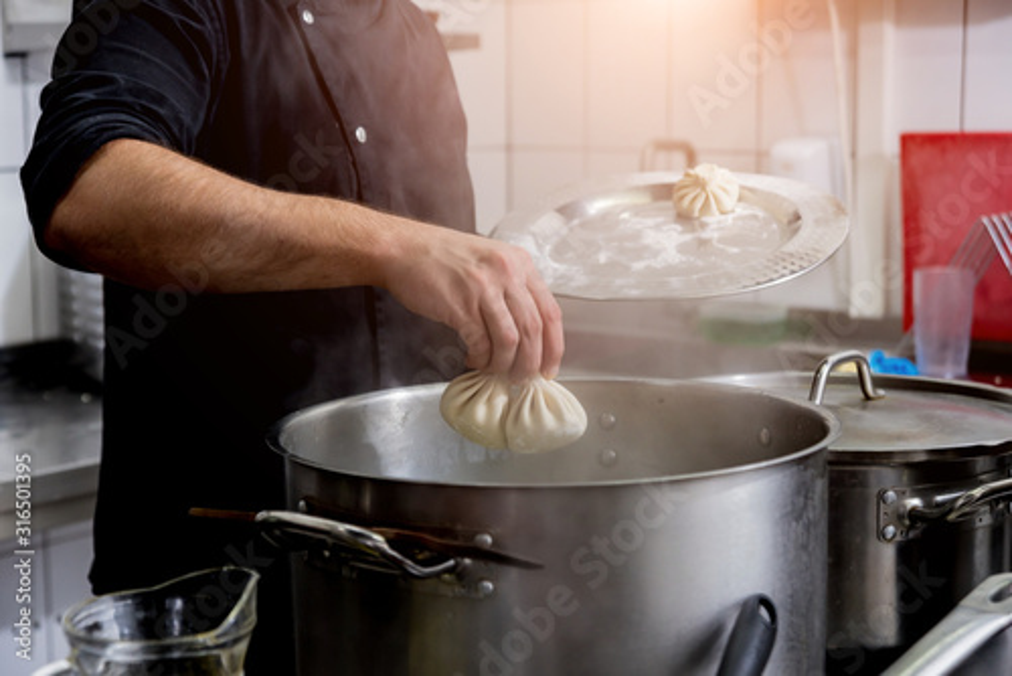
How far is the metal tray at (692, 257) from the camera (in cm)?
116.3
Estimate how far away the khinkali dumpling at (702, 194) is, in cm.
122.9
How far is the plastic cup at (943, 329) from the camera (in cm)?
191.6
